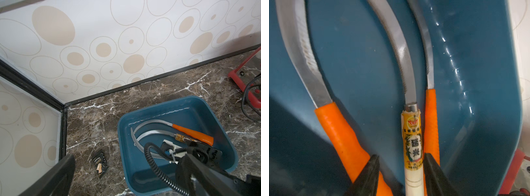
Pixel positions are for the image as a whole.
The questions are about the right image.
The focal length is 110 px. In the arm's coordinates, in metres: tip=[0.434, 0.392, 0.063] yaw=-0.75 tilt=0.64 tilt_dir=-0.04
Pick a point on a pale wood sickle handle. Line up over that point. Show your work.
Pale wood sickle handle: at (412, 149)
Going straight down, the gripper lands at: (386, 142)
Gap right in the picture: about 0.022 m
Gap up in the picture: about -0.004 m
Picture right, in the arm's axes = (cos(yaw), sin(yaw)) = (cos(-0.75), sin(-0.75)) = (0.732, -0.682)
Picture up, in the arm's axes = (-sin(yaw), cos(yaw)) = (0.682, 0.732)
Move = gap right * picture right + gap up * picture up = 0.022 * (0.732, -0.682) + (-0.004) * (0.682, 0.732) = (0.013, -0.018) m
Goal = tip + move = (0.434, 0.392) + (0.013, -0.018) = (0.447, 0.374) m
Distance to move = sqrt(0.013^2 + (-0.018)^2) = 0.022 m
Lined up already (within 0.02 m)? 0.022 >= 0.02, so no
